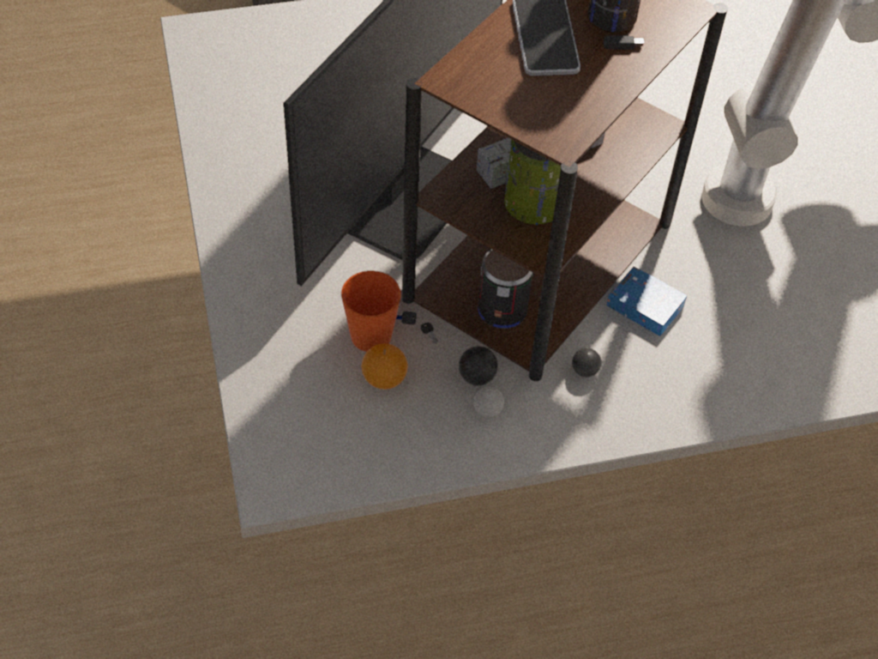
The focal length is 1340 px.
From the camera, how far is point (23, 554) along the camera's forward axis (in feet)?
8.759

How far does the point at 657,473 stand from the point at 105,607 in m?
1.157

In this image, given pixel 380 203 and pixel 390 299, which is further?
pixel 380 203

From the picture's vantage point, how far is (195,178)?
84.80 inches

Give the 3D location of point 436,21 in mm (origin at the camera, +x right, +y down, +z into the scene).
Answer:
(-3, -442, 1931)

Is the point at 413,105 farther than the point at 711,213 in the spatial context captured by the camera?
No

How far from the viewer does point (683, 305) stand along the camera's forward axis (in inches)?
79.75

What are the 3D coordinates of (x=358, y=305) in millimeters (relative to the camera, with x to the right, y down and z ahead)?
(-117, -36, 1960)

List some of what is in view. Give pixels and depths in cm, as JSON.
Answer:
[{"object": "can", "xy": [503, 291], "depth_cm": 191.2}]

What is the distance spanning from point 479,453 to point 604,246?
427 mm

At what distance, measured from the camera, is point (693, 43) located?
2391 mm

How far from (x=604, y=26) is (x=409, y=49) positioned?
29.8cm

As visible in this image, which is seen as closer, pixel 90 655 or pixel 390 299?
pixel 390 299

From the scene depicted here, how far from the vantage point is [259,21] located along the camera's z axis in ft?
7.821

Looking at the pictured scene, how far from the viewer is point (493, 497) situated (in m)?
2.786

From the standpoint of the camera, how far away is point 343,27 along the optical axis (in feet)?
7.820

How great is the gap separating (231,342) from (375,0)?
0.795 m

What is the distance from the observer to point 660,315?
6.511 feet
